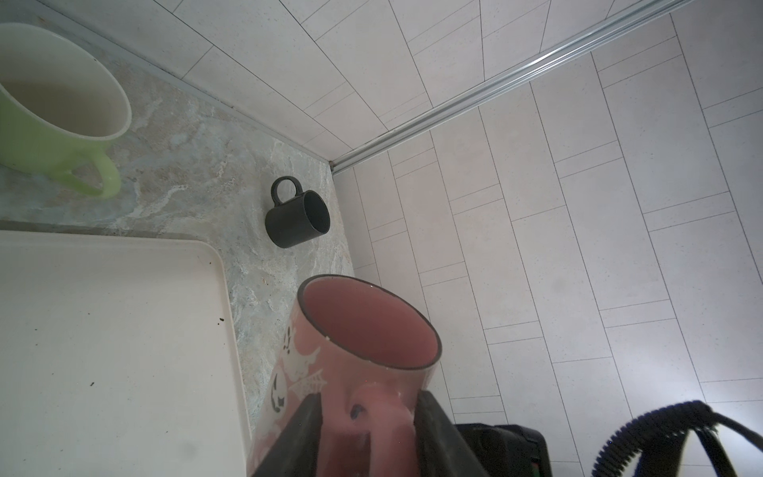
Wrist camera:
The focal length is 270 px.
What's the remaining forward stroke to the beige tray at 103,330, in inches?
6.0in

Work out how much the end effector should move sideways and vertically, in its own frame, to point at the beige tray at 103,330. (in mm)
left 268mm, down 99mm

